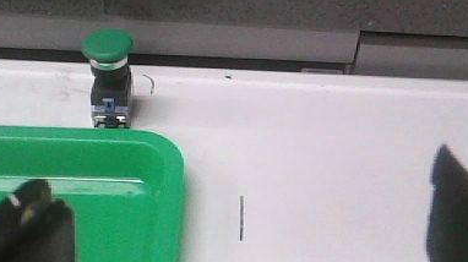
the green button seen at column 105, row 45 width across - 4 cm
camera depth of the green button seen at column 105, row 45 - 46 cm
